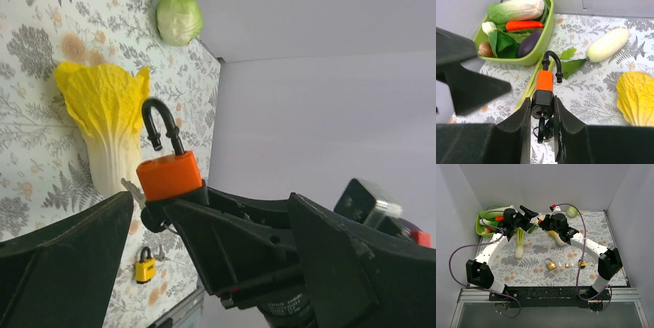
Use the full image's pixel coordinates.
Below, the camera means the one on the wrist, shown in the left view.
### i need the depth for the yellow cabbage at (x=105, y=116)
34.1 cm

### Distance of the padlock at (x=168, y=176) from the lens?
18.2 cm

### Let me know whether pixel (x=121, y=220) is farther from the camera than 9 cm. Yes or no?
yes

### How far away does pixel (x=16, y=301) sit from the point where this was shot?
6.3 cm

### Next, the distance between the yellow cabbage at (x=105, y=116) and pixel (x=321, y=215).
30.7 cm

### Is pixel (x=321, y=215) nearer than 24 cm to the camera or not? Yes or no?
yes

